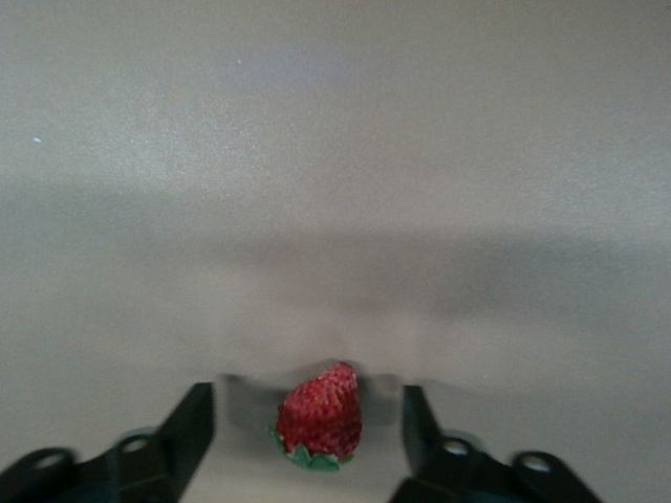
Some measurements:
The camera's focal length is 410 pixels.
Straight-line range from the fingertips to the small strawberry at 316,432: 0.024m.
